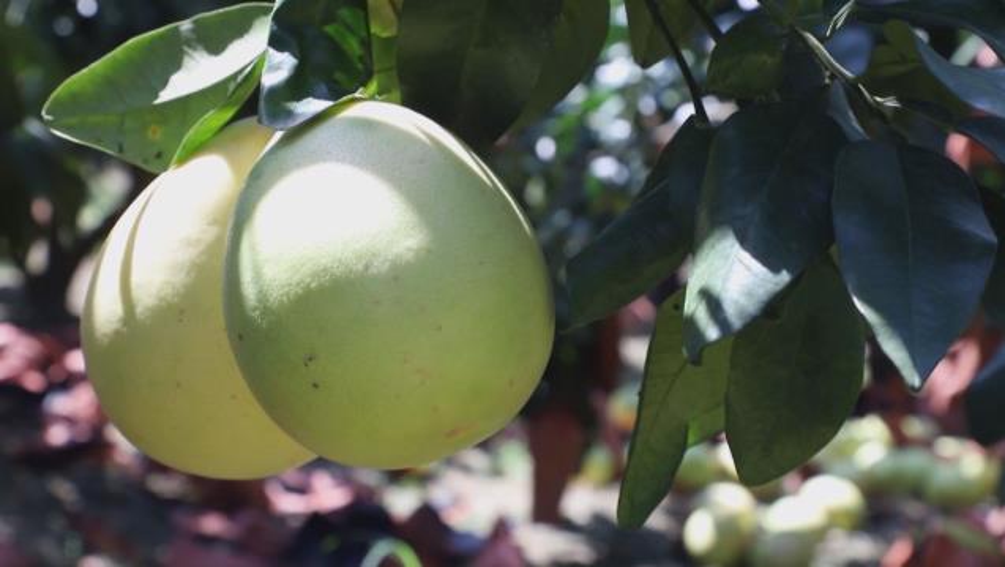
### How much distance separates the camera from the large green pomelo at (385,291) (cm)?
85.9

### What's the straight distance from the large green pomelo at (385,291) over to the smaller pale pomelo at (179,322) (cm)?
14.9

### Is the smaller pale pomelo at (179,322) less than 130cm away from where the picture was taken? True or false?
true

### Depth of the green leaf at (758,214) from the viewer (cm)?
84.4

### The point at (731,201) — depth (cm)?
85.1

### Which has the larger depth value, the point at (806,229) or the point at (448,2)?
point at (448,2)

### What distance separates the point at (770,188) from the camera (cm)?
85.5

